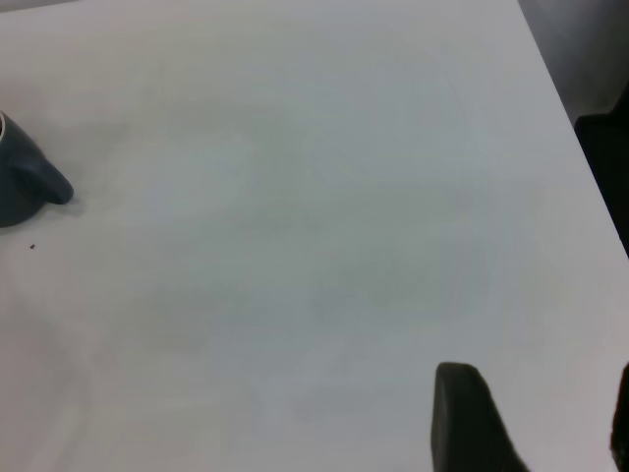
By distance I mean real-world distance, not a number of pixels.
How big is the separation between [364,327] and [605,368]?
189 mm

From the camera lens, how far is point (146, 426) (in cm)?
46.5

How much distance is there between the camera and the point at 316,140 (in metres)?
0.596

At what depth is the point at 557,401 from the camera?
18.06 inches

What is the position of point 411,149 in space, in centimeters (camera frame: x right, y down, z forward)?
(10.0, -8.9, 58.4)

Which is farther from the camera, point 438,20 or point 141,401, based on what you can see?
point 438,20

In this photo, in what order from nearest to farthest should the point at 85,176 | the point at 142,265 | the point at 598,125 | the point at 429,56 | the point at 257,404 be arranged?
the point at 257,404, the point at 142,265, the point at 85,176, the point at 429,56, the point at 598,125

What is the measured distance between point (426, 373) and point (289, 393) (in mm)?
109

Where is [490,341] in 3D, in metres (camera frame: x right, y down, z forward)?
(0.147, 0.081, 0.485)

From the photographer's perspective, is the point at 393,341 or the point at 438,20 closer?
the point at 393,341

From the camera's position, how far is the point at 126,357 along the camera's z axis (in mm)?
494

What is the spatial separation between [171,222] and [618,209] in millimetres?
631

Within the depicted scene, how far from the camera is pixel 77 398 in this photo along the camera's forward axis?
0.479 meters

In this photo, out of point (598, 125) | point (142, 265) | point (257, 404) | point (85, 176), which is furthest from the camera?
point (598, 125)

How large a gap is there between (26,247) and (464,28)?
19.86 inches

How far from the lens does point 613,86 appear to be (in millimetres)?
1033

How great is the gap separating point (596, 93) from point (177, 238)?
83.7cm

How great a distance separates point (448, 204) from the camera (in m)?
0.551

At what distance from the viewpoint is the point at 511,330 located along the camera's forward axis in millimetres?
488

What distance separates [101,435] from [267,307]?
0.162m

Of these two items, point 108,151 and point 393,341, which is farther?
point 108,151

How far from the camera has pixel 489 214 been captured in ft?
1.784

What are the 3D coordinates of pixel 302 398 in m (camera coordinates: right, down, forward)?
(-0.005, 0.124, 0.470)
